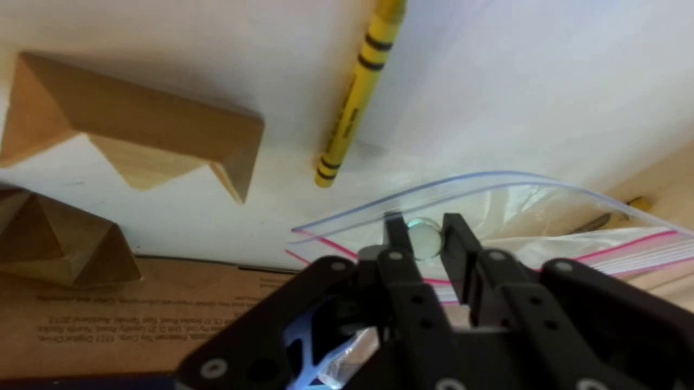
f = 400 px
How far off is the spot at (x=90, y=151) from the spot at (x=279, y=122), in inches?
2.4 inches

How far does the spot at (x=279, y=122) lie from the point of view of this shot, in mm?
133 millimeters

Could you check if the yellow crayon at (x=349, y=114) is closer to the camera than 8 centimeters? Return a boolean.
False

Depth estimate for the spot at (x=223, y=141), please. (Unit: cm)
11.7 centimeters

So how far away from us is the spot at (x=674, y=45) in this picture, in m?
0.137 meters

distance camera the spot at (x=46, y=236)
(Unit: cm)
13.8 centimeters

